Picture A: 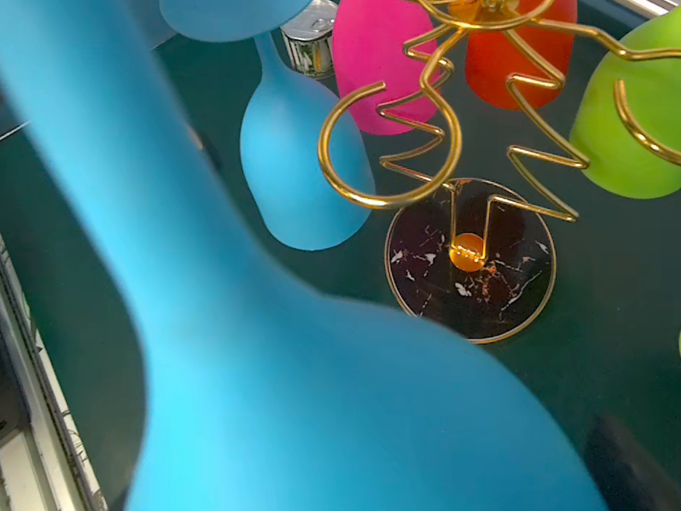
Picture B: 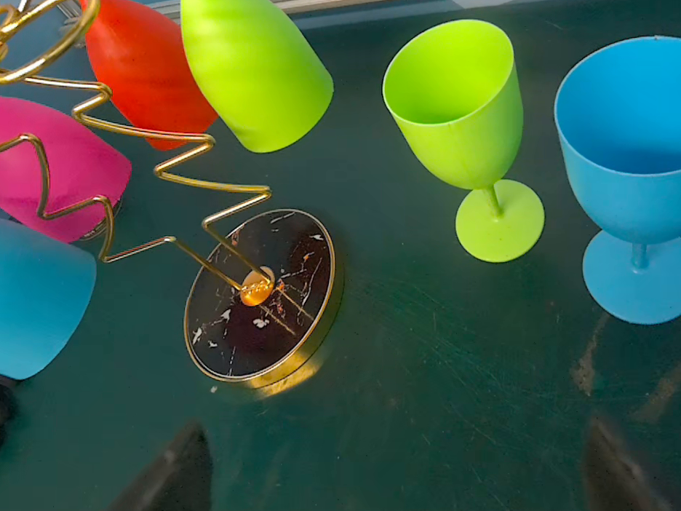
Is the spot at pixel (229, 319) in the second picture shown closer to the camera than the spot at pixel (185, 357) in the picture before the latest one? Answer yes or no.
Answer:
No
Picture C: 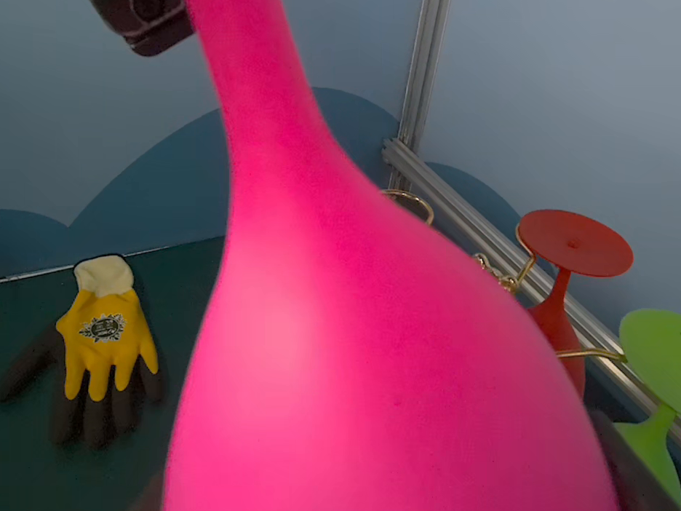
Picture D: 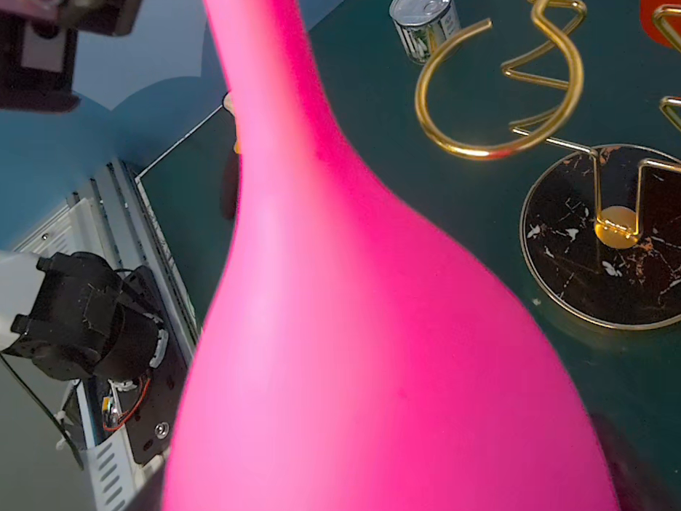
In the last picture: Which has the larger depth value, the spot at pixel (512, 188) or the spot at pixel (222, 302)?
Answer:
The spot at pixel (512, 188)
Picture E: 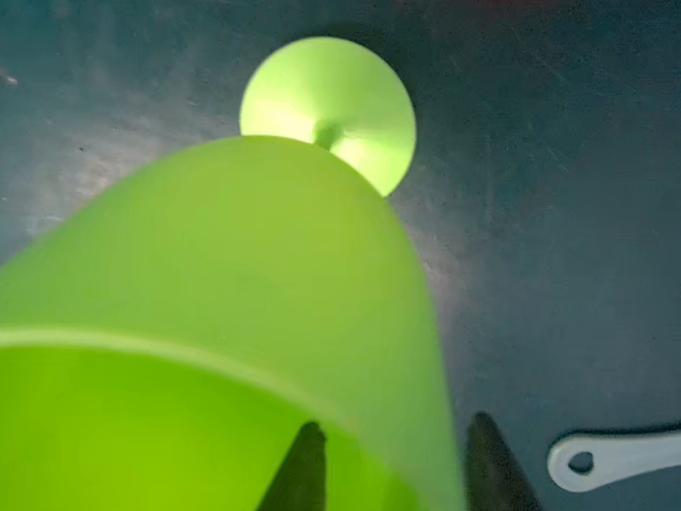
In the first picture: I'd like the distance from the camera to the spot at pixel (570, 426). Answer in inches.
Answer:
15.6 inches
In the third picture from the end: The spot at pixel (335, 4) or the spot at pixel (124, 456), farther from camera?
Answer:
The spot at pixel (335, 4)
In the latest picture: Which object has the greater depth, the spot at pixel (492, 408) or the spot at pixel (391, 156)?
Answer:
The spot at pixel (492, 408)
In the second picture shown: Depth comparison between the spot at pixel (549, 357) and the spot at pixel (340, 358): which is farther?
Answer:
The spot at pixel (340, 358)
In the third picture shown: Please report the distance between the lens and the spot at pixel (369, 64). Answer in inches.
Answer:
31.0 inches
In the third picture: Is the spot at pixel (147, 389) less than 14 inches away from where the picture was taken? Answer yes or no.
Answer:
No
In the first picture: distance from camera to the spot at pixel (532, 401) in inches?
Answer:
3.2 inches
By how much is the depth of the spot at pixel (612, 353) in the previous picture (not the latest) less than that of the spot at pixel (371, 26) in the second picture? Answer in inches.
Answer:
9.2 inches
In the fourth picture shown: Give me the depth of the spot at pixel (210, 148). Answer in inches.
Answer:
26.6 inches
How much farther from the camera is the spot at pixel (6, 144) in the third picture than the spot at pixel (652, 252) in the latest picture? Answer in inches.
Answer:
16.7 inches
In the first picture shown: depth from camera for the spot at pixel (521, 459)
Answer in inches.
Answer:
2.8 inches
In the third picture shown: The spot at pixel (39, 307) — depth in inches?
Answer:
25.6 inches
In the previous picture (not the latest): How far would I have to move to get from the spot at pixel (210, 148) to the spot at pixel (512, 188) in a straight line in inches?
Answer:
16.3 inches
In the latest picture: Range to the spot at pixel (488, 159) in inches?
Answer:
8.3 inches
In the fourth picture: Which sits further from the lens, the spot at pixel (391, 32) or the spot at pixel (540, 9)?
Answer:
The spot at pixel (391, 32)
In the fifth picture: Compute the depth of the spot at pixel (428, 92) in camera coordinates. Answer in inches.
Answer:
8.0 inches
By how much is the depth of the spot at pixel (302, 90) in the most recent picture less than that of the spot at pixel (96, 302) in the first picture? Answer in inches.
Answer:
12.4 inches
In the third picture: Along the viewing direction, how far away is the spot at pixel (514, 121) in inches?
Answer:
27.0 inches
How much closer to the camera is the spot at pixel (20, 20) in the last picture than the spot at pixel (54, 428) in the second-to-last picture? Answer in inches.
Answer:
14.7 inches
